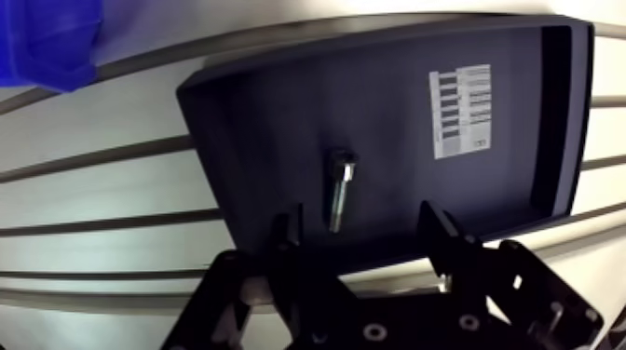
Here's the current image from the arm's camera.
the dark tray near 260,121 ↔ the spot at 598,280 distance:
35 centimetres.
the spot at 371,284 ↔ the spot at 574,81 distance:
19 centimetres.
the spot at 131,44 ↔ the spot at 523,178 distance:
24 centimetres.
the spot at 178,157 ↔ the spot at 450,70 distance:
15 centimetres.
closer one (the spot at 178,157, the spot at 131,44):
The spot at 131,44.
closer one (the spot at 371,284, the dark tray near 260,121):
The dark tray near 260,121.
the spot at 523,178 camera range:
20 centimetres.
